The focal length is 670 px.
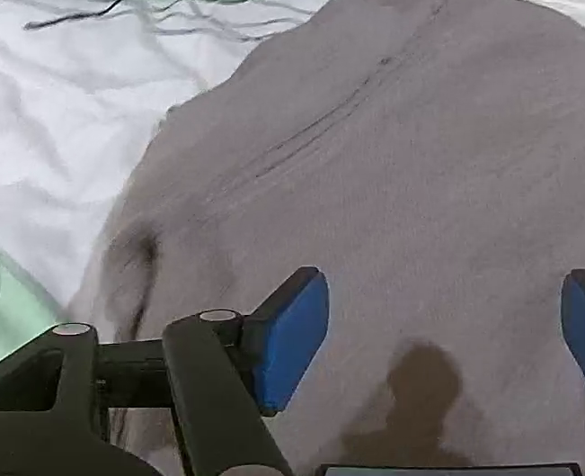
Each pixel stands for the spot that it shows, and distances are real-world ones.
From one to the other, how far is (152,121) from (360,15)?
0.391 feet

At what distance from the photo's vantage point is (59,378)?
95 millimetres

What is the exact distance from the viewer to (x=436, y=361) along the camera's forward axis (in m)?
0.18

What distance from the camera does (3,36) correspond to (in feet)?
1.25

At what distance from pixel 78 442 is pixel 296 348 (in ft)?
0.16

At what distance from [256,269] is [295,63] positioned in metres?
0.11

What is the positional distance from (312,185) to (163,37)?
211mm

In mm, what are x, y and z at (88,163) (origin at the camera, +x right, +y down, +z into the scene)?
(-98, -32, 307)

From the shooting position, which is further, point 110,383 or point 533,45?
point 533,45

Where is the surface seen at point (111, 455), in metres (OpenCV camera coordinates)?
(-0.021, 0.025, 0.072)

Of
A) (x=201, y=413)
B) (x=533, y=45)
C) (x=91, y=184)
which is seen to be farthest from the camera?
(x=91, y=184)

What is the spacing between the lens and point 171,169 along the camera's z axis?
9.56 inches

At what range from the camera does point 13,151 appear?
12.09 inches

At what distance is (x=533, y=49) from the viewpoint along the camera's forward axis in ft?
0.85

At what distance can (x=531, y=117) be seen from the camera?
0.24m

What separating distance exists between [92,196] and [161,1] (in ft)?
0.64

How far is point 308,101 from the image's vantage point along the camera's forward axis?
25.6cm

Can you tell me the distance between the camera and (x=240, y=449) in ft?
0.24

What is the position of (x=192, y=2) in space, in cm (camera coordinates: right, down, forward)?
(-7.2, -15.5, 42.9)

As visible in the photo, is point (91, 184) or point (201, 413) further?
point (91, 184)

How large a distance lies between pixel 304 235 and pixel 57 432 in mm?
145

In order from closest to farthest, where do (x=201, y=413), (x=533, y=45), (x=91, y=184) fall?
(x=201, y=413), (x=533, y=45), (x=91, y=184)
